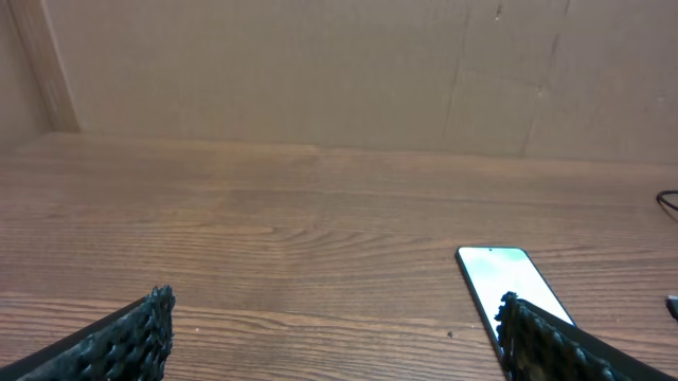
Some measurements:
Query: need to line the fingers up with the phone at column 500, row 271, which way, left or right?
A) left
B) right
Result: B
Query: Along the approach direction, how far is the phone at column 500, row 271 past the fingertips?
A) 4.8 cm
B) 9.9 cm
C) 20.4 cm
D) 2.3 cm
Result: C
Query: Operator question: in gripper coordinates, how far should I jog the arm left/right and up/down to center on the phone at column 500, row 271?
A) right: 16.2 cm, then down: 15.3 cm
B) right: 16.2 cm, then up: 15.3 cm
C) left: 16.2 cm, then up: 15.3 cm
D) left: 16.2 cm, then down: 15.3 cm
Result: A
